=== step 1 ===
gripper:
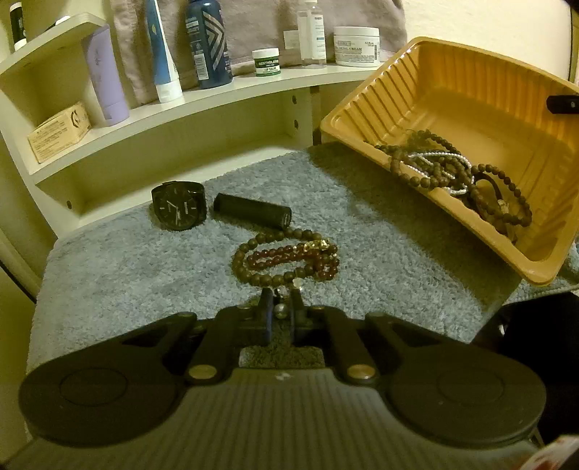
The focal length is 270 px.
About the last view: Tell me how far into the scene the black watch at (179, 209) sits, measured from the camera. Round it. Along the camera's viewing axis, the black watch at (179, 209) is 9 inches out.
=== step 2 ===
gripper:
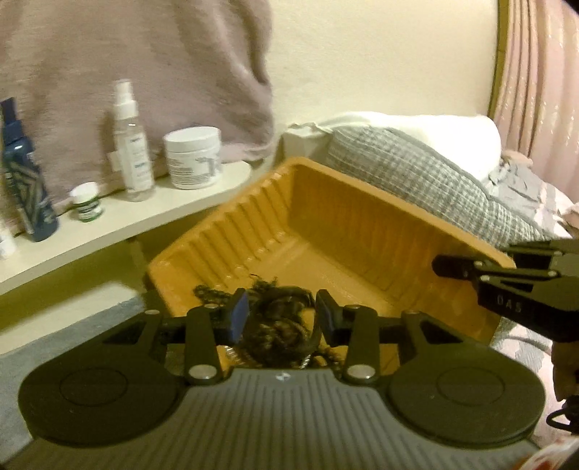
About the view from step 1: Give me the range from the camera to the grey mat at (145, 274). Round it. The camera sees the grey mat at (145, 274) at a depth of 8 inches.
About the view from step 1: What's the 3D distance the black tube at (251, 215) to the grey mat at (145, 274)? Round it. The 3D distance between the black tube at (251, 215) and the grey mat at (145, 274) comes to 4 inches.
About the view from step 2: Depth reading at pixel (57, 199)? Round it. The distance between the lens and pixel (57, 199) is 9 inches.
